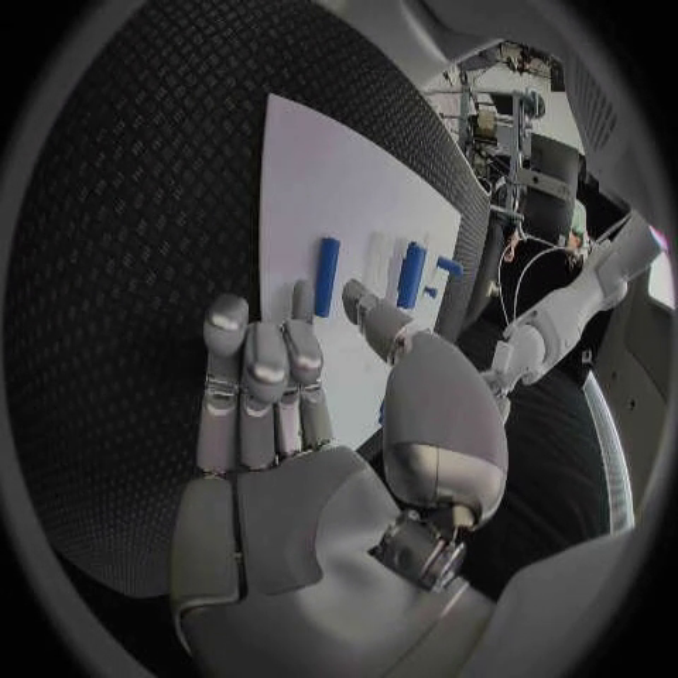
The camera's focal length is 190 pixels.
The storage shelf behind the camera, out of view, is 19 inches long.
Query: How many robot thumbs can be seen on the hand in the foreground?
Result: One
Query: The spot at pixel column 284, row 165 is how far from the camera? Use a full sentence.
Result: From the viewpoint of this photo, the spot at pixel column 284, row 165 is 10.1 cm away.
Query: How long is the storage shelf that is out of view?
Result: 19 inches
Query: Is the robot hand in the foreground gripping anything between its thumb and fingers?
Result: No, nothing is gripped
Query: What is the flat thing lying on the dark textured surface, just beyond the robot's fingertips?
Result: It is a flat white board or sheet with some small pieces on it.
Query: From this vantage point, how far off is the bar at column 326, row 276? Use a full sentence.
Result: The bar at column 326, row 276 appears at a camera distance of 13.6 cm.
